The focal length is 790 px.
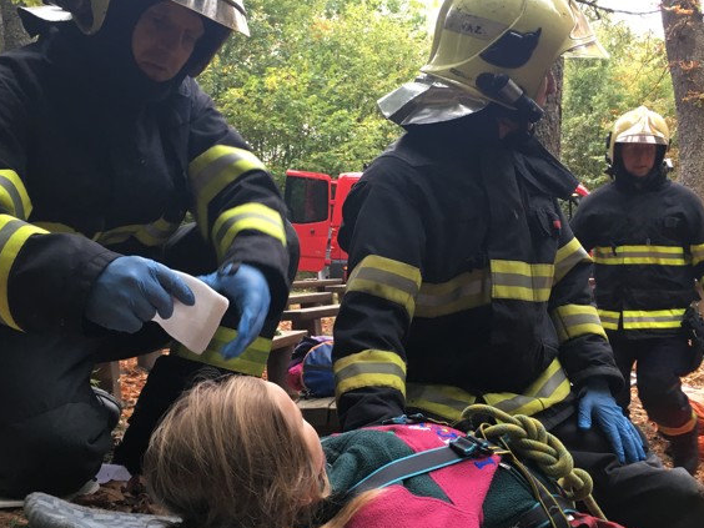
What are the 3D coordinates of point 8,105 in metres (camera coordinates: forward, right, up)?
(2.43, -1.06, 0.49)

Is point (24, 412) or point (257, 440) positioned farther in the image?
point (24, 412)

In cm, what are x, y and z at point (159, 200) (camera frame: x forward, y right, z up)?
(282, -69, 23)

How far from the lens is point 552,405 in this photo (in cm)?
259

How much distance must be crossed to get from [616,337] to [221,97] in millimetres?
20324

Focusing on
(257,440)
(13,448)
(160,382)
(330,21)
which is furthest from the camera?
(330,21)

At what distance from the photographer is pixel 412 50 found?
29.7 metres

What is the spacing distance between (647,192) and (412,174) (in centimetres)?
284

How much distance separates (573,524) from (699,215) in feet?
11.1

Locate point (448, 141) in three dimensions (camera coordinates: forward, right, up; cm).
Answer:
(279, 34, 42)

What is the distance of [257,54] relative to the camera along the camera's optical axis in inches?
1013

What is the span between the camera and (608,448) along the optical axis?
2.54 m

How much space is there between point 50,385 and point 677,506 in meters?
1.88

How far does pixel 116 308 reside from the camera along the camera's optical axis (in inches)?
78.2

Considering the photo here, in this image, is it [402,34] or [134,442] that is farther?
[402,34]

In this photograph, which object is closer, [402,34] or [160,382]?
[160,382]

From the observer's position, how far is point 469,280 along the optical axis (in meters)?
2.64

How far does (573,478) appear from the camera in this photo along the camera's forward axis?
208 centimetres

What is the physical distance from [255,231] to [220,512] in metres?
1.15

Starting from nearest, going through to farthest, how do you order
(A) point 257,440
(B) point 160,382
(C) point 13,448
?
(A) point 257,440
(C) point 13,448
(B) point 160,382

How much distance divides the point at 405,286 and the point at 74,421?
1086mm

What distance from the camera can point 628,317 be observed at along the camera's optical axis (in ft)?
15.5

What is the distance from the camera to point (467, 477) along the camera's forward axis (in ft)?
6.20
